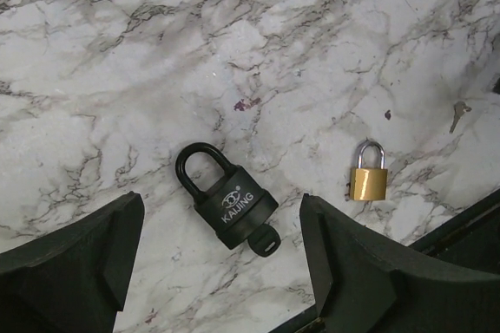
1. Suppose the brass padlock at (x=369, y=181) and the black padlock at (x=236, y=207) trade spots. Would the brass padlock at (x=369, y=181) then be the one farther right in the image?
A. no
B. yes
A
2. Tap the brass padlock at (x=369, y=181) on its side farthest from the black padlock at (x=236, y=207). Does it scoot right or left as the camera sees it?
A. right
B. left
B
